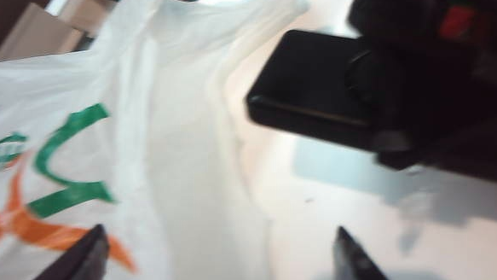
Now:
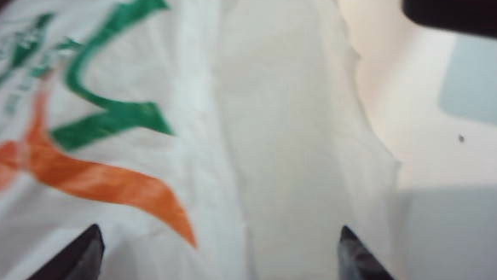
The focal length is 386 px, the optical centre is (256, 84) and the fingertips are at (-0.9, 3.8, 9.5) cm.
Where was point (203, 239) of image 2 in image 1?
[141, 270]
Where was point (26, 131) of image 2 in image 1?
[5, 204]
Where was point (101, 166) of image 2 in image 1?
[67, 227]
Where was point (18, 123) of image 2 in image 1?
out of view
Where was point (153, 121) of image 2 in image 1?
[102, 195]
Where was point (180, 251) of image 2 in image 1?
[125, 279]
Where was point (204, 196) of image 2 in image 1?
[141, 243]
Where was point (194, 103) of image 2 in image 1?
[132, 182]
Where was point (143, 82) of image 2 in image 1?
[93, 168]
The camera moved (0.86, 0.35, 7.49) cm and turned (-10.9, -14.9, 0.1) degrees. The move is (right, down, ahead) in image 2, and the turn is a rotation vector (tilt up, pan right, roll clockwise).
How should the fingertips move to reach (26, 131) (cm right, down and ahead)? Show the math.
Match in image 1: (5, 204)
Lens distortion: small
With the camera's turn undone = (5, 204) rotated by (10.9, 14.9, -0.1) degrees = (136, 118)
Parallax in x = 136 - 26 = 110 px
Pixels from centre = 136 - 256 = -120 px
Depth = (focal length × move right - pixels from centre × move ahead) / parallax = (386 × 0.86 - (-120) × 7.49) / 110 = (331.96 - (-898.8)) / 110 = 1230.76 / 110 = 11.2 cm
Right of the camera = (x - centre x) × depth / focal length = (26 - 256) × 11.2 / 386 = -6.7 cm
Down from the camera = (y - centre y) × depth / focal length = (131 - 84) × 11.2 / 386 = 1.4 cm
Offset = (right, down, depth) - fingertips = (-6.7, 1.4, 11.2) - (-0.9, 3.8, 9.5) = (-5.8, -2.4, 1.7) cm
Would the fingertips close on that exact spot? no
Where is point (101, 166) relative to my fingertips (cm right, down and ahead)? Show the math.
Match in image 1: (67, 227)
Lens distortion: small
With the camera's turn undone = (67, 227) rotated by (10.9, 14.9, -0.1) degrees = (186, 140)
Parallax in x = 186 - 101 = 85 px
Pixels from centre = 186 - 256 = -70 px
Depth = (focal length × move right - pixels from centre × move ahead) / parallax = (386 × 0.86 - (-70) × 7.49) / 85 = (331.96 - (-524.3)) / 85 = 856.26 / 85 = 10.1 cm
Right of the camera = (x - centre x) × depth / focal length = (101 - 256) × 10.1 / 386 = -4.1 cm
Down from the camera = (y - centre y) × depth / focal length = (166 - 84) × 10.1 / 386 = 2.1 cm
Offset = (right, down, depth) - fingertips = (-4.1, 2.1, 10.1) - (-0.9, 3.8, 9.5) = (-3.2, -1.7, 0.6) cm
Would the fingertips close on that exact spot? maybe
